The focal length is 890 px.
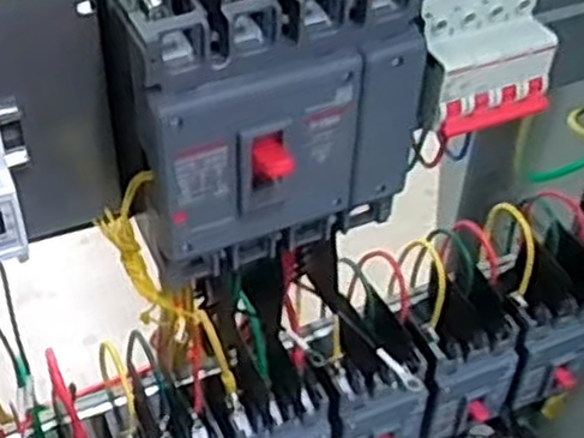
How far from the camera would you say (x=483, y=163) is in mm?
866

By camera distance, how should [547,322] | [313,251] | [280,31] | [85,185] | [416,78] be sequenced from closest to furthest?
[280,31] < [416,78] < [85,185] < [313,251] < [547,322]

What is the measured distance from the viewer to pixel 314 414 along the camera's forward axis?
2.191ft

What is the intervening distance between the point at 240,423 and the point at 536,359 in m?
0.255

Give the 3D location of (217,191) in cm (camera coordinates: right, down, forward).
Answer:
(-3.7, -1.4, 44.2)

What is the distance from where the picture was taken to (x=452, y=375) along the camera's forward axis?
70.4 centimetres

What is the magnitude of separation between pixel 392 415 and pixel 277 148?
33.0cm

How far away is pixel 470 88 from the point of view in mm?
486

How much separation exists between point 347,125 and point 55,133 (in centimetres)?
17.2

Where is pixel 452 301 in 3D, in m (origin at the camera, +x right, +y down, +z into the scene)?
(0.124, 0.064, 0.707)

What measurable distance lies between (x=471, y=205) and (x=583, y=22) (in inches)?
10.12

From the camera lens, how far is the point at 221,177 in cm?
43.6

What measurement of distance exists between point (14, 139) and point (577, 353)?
528 mm

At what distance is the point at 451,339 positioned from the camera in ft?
2.316

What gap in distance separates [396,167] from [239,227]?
0.310 feet

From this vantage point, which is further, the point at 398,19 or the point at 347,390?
the point at 347,390

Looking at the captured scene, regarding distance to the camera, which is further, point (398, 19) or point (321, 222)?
point (321, 222)

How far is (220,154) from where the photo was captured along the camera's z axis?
0.426 metres

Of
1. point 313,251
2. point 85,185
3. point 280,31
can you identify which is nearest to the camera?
point 280,31

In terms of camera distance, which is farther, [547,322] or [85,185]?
[547,322]

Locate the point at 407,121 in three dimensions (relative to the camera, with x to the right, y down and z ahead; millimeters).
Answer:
(60, -51, 473)

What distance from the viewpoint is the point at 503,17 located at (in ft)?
1.613

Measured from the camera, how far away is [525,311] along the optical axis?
73.5cm
